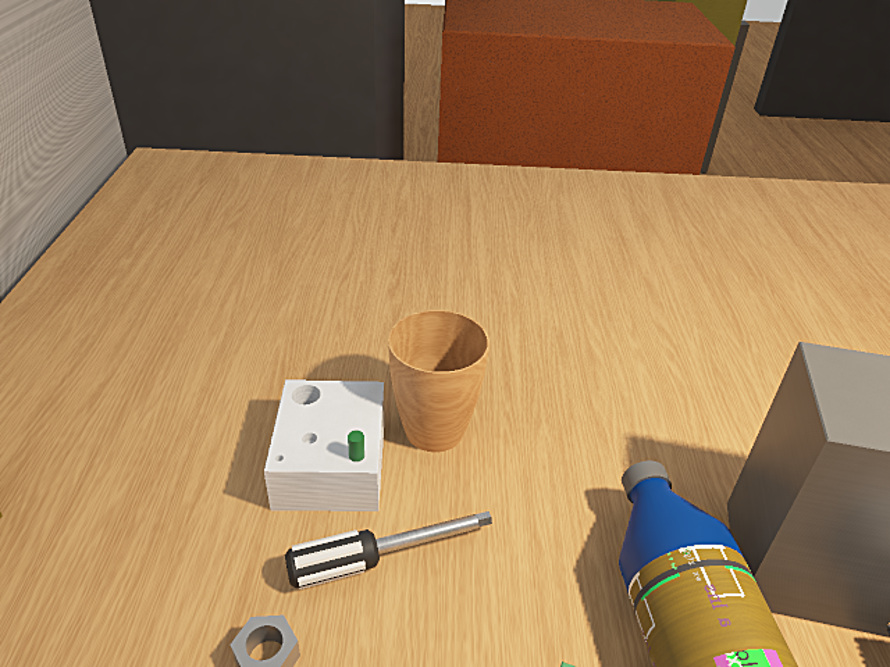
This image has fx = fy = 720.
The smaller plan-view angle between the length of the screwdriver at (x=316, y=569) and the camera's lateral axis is 19°.
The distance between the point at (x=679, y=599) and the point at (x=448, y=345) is 24.3 centimeters.
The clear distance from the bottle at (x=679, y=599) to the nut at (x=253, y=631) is 19.1 centimeters.
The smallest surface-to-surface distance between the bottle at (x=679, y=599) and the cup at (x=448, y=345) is 11.3 centimeters.
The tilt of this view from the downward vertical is 52°.
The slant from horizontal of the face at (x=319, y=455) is 0°.
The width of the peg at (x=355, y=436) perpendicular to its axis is 1.1 centimeters.
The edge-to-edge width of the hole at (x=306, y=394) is 2.1 centimeters.
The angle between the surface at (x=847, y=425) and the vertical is 90°.
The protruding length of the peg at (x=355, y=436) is 1.9 centimeters.
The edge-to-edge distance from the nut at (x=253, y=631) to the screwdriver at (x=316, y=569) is 2.2 centimeters.
